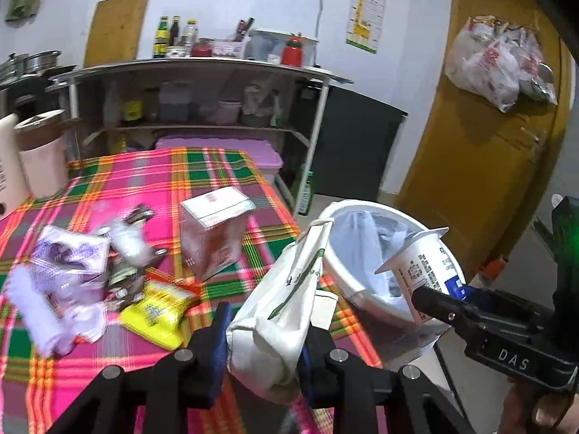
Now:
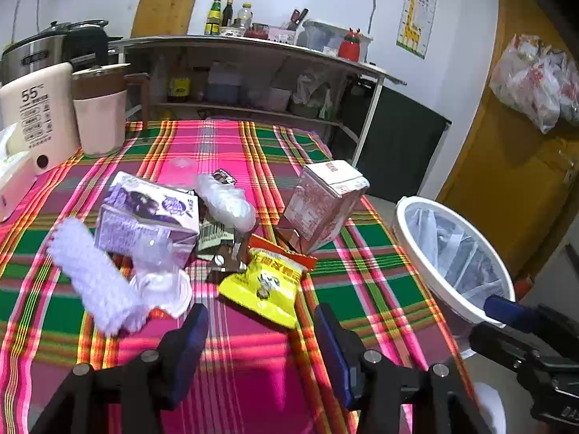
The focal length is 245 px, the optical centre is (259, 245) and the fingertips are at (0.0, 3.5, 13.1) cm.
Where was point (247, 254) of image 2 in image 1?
[143, 286]
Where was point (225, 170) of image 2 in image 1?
[148, 203]
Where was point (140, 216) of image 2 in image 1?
[60, 263]
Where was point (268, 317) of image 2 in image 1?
[156, 339]
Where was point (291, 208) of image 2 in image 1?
[183, 240]
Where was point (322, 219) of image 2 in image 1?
[204, 249]
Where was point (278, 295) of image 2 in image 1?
[162, 321]
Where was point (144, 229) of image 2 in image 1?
[62, 274]
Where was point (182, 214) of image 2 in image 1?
[92, 257]
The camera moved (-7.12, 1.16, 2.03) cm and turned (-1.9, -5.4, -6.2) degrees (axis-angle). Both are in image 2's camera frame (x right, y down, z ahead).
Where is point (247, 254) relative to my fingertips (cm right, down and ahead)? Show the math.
Same point in image 1: (143, 286)
Lens distortion: too large to triangulate
Depth ≈ 16.6 cm
Right of the camera = (x - centre x) × depth / focal length = (247 - 259) × 16.6 / 245 = -0.8 cm
Down from the camera = (y - centre y) × depth / focal length = (254 - 245) × 16.6 / 245 = 0.6 cm
From the fingertips = (right, down, depth) - fingertips = (-0.8, 0.6, 16.6) - (0.0, 3.5, 13.1) = (-0.8, -2.9, 3.5) cm
Would the fingertips close on that exact spot? no
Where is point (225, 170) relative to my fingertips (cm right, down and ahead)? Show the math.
Same point in image 1: (148, 203)
Lens distortion: too large to triangulate
Depth ≈ 29.4 cm
Right of the camera ≈ -4.2 cm
Down from the camera ≈ -9.3 cm
From the fingertips = (right, down, depth) - fingertips = (-4.2, -9.3, 29.4) - (0.0, 3.5, 13.1) = (-4.2, -12.8, 16.3) cm
Would the fingertips close on that exact spot? no
